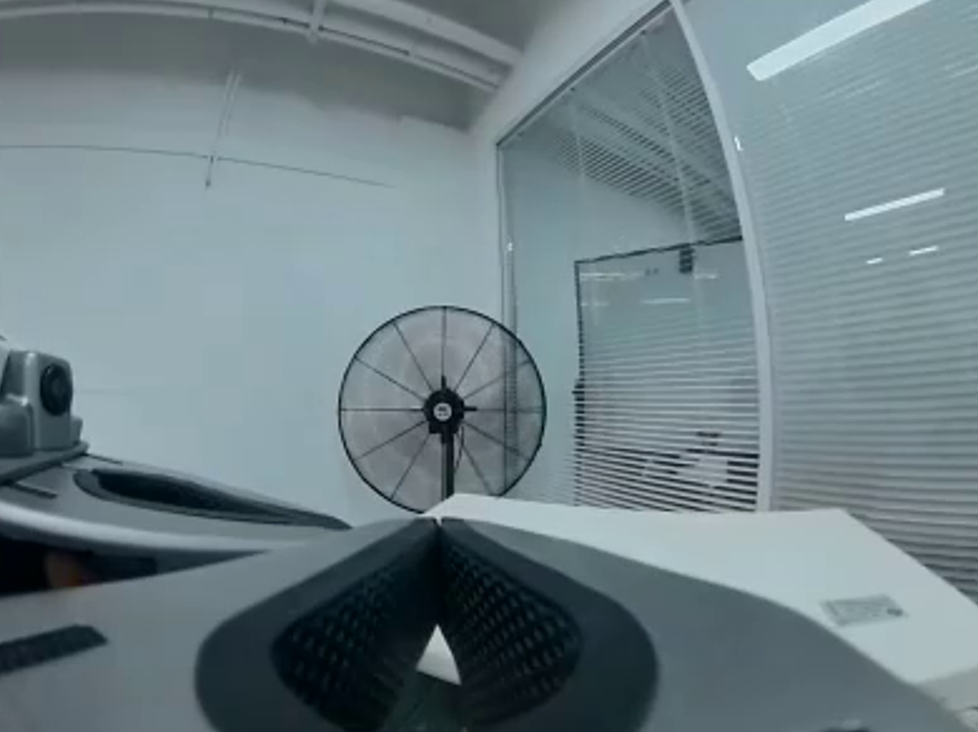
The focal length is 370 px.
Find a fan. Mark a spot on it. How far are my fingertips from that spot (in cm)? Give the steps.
Where the fingertips would meet: pixel (421, 511), depth ≈ 10.7 cm
Fan: pixel (440, 402), depth ≈ 141.9 cm
Forward = object depth - fingertip depth = 141.9 - 10.7 = 131.2 cm
Right of the fingertips ≈ -1.2 cm
Down from the fingertips ≈ 20.5 cm
Total distance = sqrt(forward^2 + right^2 + down^2) = sqrt(131.2^2 + (-1.2)^2 + 20.5^2) = 132.8 cm
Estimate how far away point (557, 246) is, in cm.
146.1
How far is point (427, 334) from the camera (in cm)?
145.0
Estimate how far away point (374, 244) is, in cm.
178.9
